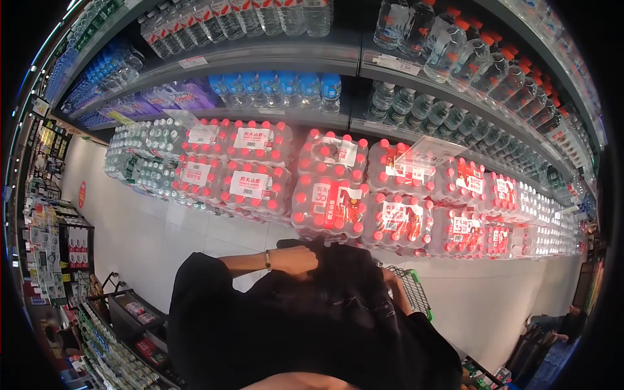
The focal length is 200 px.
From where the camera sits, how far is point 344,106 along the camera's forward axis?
66.9 centimetres

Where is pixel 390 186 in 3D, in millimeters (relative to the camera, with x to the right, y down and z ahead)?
(278, -36, 634)

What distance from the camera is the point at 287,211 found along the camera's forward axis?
0.798m

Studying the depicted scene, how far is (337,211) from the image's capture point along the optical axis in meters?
0.586

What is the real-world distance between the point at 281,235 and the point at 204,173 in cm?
103.1

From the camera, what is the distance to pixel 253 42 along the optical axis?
0.433 meters

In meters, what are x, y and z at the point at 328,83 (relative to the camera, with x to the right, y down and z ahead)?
(0.059, -0.326, 0.503)

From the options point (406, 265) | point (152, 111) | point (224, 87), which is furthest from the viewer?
point (406, 265)

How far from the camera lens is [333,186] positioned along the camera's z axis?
60.0 cm

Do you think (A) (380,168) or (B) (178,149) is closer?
(A) (380,168)

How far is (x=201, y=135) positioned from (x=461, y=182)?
1.042m

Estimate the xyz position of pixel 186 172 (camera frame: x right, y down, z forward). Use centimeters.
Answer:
(-49.4, -10.0, 70.2)

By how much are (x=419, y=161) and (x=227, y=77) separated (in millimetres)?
708

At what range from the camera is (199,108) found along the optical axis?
69.2 centimetres

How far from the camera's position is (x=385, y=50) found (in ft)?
1.312

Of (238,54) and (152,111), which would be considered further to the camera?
(152,111)

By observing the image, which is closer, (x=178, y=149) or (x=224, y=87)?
(x=224, y=87)

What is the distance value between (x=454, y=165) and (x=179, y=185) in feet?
3.583

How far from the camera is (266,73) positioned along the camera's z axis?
20.17 inches

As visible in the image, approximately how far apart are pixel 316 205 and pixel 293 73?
0.405 meters

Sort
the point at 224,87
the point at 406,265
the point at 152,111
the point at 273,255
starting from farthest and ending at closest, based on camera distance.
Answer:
the point at 406,265 → the point at 152,111 → the point at 224,87 → the point at 273,255

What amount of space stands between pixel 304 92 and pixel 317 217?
0.385 metres

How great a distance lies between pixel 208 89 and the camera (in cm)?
62.2
